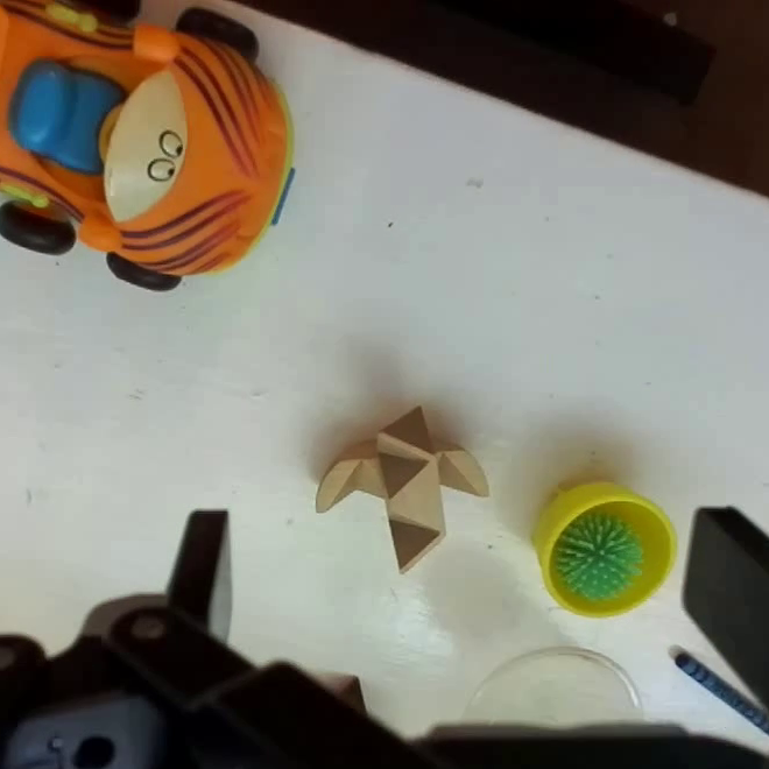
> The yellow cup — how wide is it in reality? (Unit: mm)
roughly 56 mm
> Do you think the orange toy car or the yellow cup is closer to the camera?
It looks like the orange toy car is nearer.
